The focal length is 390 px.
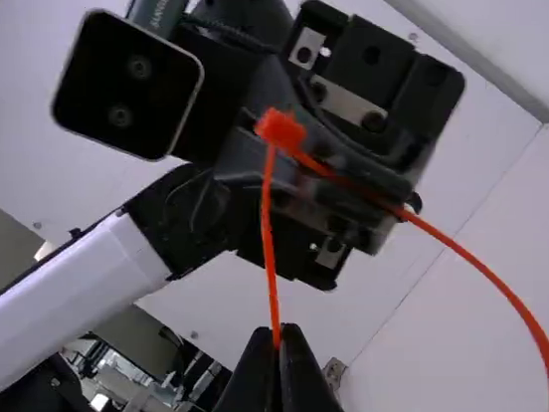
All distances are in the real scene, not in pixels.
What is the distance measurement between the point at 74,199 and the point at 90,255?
1.994ft

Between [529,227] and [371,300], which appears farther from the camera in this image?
[371,300]

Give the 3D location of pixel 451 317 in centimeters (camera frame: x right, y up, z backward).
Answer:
(27.8, -17.6, -61.0)

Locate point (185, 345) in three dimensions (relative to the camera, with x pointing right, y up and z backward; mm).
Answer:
(-400, -629, -1757)

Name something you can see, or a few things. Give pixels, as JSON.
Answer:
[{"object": "strap", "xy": [499, 289]}]

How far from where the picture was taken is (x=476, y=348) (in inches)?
20.48

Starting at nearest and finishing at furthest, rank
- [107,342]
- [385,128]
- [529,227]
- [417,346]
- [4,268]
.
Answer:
[385,128], [529,227], [417,346], [107,342], [4,268]

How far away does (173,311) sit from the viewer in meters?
0.806

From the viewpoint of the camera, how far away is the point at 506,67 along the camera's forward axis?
0.704 meters

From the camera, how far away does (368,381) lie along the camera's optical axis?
698mm

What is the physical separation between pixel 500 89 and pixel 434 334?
1.558 ft

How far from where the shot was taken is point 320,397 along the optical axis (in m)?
0.061

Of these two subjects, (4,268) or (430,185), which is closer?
(430,185)

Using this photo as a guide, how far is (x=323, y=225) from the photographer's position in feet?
0.454

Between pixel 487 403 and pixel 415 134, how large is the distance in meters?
0.459

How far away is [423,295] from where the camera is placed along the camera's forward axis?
2.379 feet

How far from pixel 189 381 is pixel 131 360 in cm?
35.4

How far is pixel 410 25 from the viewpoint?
71.7cm
